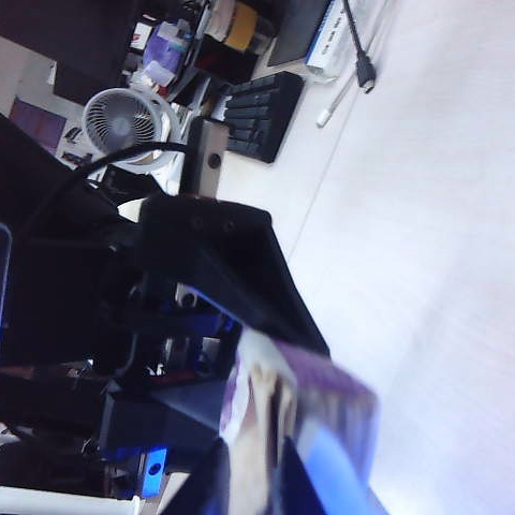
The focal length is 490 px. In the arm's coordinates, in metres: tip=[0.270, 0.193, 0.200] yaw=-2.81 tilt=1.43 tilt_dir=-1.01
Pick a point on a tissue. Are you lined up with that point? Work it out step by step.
Tissue: at (266, 412)
Where the gripper would land if it went straight down: (330, 464)
Gap right in the image ≈ -0.005 m
Gap up in the image ≈ 0.010 m
Image right, in the arm's axes = (cos(yaw), sin(yaw)) = (cos(-2.81), sin(-2.81)) = (-0.946, -0.326)
Image up, in the arm's axes = (-sin(yaw), cos(yaw)) = (0.326, -0.946)
Move = gap right × image right + gap up × image up = -0.005 × (-0.946, -0.326) + 0.010 × (0.326, -0.946) = (0.008, -0.008) m
Goal = tip + move = (0.270, 0.193) + (0.008, -0.008) = (0.278, 0.185) m
Length of the move = √(0.008² + (-0.008)²) = 0.011 m
Lined up (within 0.02 m)? 0.011 < 0.02, so yes
